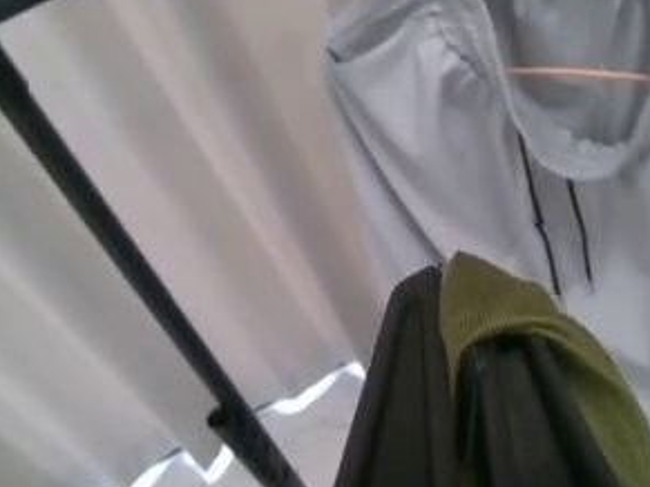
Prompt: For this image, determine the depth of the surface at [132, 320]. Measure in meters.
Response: 1.439

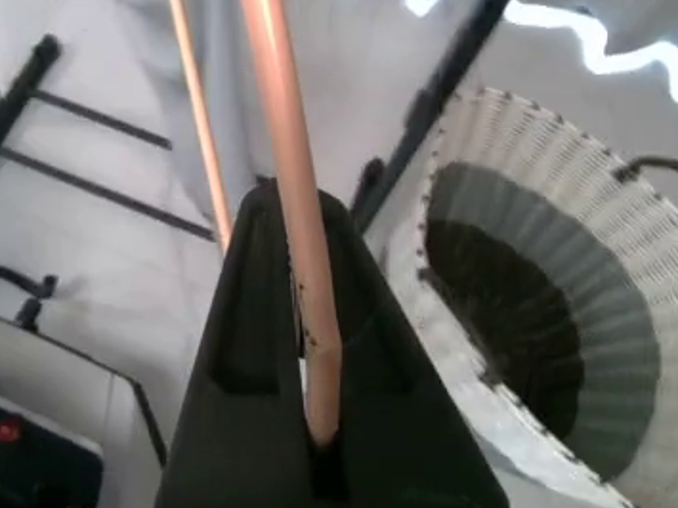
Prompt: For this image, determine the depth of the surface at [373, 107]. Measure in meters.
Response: 1.307

